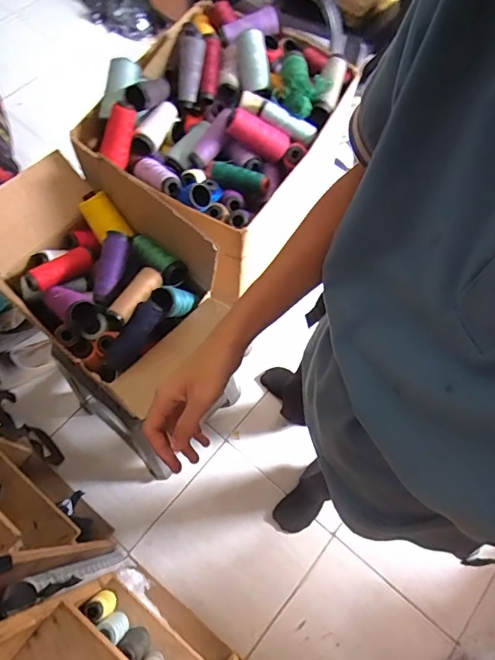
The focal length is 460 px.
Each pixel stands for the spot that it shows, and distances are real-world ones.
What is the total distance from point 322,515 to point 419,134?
3.962 feet

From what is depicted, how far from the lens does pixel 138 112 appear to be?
781 mm

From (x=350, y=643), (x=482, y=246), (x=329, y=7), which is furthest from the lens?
(x=329, y=7)

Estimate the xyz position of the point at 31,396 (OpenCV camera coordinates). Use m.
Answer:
(-0.654, 0.201, 1.394)

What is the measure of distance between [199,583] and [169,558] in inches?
4.03

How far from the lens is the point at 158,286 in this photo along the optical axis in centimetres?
73.3

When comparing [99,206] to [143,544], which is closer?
[99,206]

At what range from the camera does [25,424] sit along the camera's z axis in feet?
4.430

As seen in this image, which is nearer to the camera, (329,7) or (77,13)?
(329,7)

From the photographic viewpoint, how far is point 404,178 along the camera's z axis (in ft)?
1.045

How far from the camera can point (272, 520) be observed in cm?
129.5

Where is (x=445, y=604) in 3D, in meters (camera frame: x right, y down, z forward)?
(0.528, 0.731, 1.223)

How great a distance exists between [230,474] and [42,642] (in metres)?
0.768

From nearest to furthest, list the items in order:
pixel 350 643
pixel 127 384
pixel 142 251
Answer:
pixel 127 384 → pixel 142 251 → pixel 350 643

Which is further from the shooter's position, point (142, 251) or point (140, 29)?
point (140, 29)

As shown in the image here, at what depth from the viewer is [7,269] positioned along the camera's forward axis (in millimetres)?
770

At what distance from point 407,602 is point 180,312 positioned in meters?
1.050

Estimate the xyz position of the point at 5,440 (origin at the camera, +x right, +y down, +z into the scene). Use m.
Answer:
(-0.660, 0.300, 1.252)

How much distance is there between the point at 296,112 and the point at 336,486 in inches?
24.41

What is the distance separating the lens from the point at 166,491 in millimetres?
1307

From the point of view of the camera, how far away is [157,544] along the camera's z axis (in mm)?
1250

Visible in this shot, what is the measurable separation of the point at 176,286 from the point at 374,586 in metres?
1.025

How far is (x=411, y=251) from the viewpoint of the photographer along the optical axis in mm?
334
